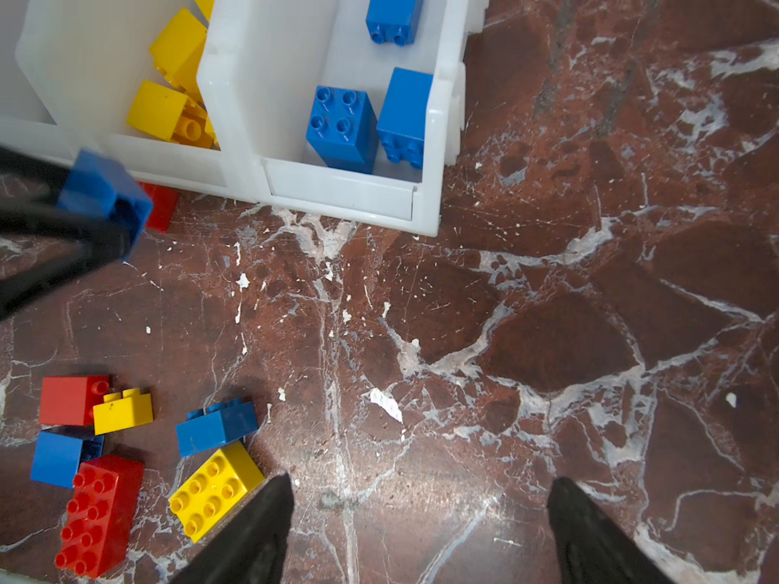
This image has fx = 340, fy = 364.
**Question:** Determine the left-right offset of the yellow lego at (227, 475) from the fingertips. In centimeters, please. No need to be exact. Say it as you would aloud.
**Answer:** Left by twelve centimetres.

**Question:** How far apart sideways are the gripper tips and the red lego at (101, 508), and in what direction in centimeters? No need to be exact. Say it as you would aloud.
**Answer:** Left by twenty-one centimetres.

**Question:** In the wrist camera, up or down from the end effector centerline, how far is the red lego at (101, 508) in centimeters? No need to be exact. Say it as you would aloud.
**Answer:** Down by thirteen centimetres.

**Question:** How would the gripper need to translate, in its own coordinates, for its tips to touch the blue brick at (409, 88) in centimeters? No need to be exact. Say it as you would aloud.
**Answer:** Left by zero centimetres, up by ten centimetres, forward by seventeen centimetres.

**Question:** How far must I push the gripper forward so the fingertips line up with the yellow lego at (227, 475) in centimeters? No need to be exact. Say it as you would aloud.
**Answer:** Eight centimetres.

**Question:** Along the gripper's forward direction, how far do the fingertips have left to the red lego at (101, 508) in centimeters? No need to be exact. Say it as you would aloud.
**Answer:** Eight centimetres.

